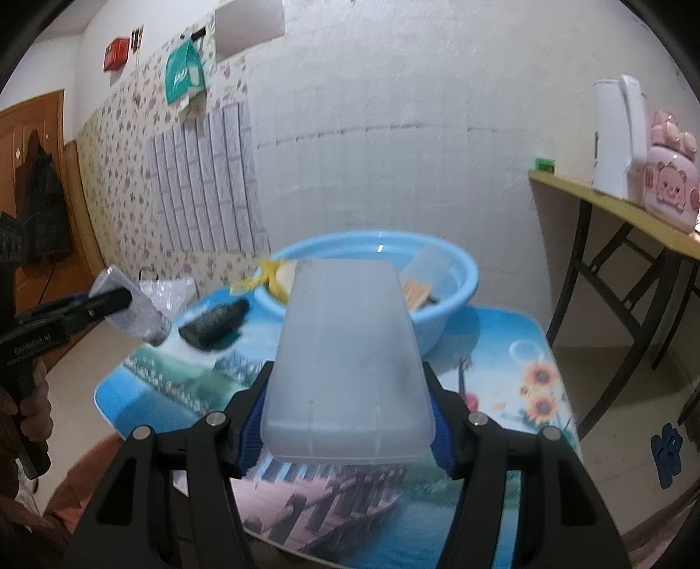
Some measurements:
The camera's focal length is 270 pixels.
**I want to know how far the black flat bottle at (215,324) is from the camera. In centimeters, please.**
33.7

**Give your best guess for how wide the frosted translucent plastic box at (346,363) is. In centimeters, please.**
5.7

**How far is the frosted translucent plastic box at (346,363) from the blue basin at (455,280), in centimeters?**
24.3

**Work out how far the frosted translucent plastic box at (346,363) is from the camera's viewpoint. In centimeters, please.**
9.8

